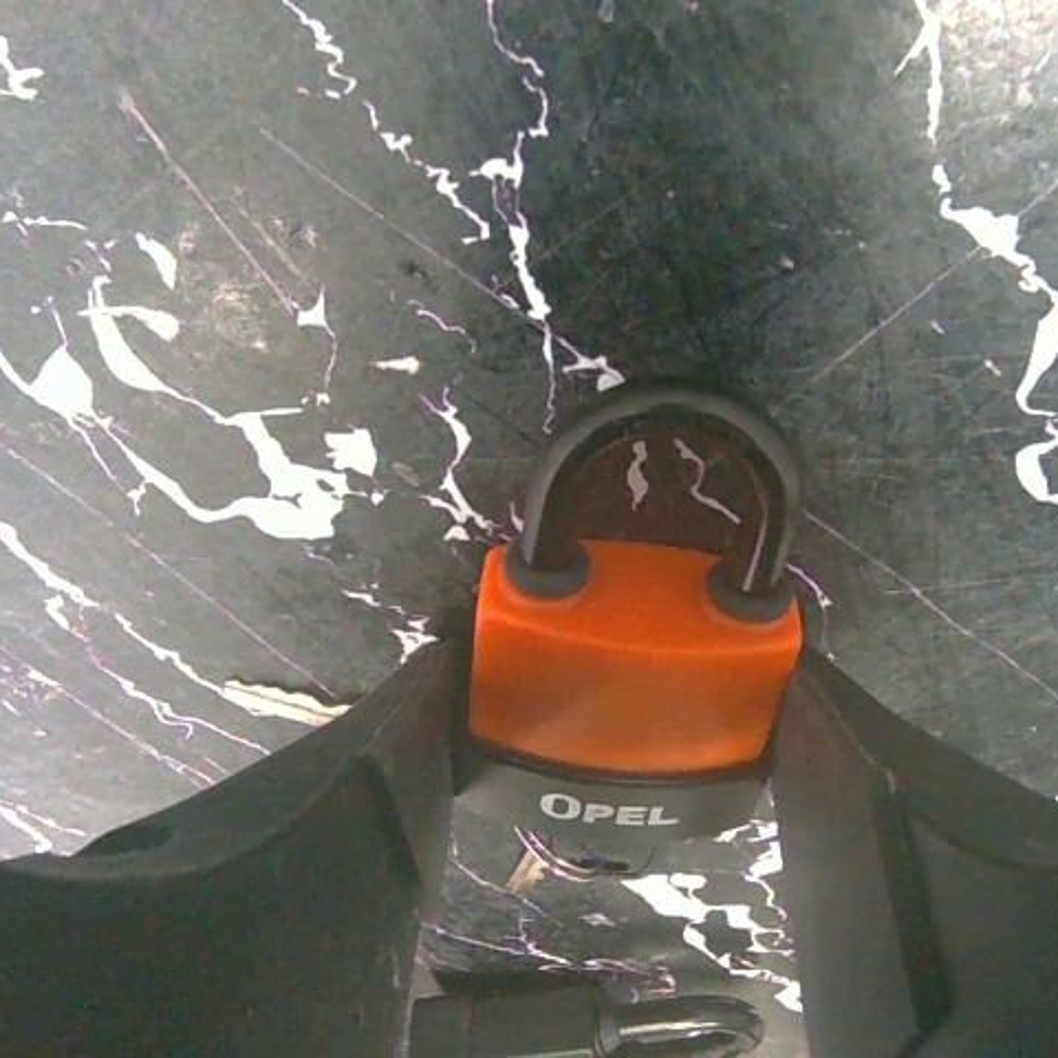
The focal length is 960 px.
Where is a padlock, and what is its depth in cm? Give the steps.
Location: (633, 662)
Edge pixels: (482, 584), (798, 648)
Size in pixels = √((798 − 482)² + (648 − 584)²) = 322 px
Real size ≈ 4.1 cm
Depth = focal length × real size ÷ size in pixels = 960 × 4.1 ÷ 322 = 12.2 cm
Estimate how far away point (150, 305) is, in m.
0.104
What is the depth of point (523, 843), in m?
0.197
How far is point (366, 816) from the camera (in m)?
0.088
